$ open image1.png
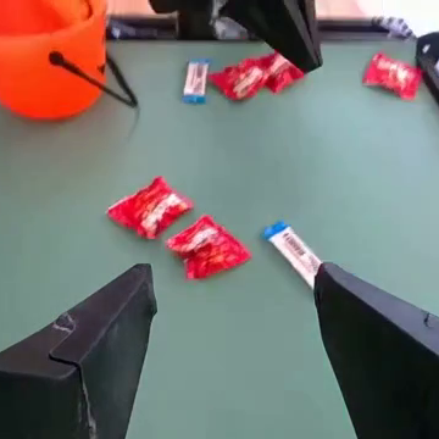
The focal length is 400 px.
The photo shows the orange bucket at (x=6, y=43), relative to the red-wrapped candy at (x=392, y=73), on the left.
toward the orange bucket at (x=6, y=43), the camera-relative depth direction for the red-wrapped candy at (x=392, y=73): closer
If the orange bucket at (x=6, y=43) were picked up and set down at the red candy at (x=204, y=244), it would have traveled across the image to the right.
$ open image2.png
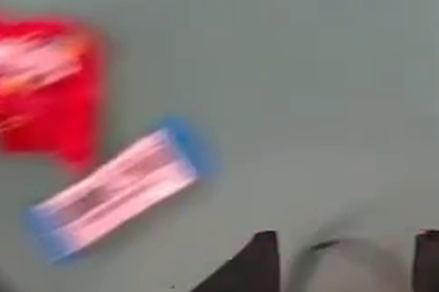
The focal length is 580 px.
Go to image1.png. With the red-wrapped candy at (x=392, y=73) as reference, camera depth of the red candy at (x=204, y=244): closer.
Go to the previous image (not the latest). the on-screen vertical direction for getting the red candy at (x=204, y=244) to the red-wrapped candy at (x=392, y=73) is up
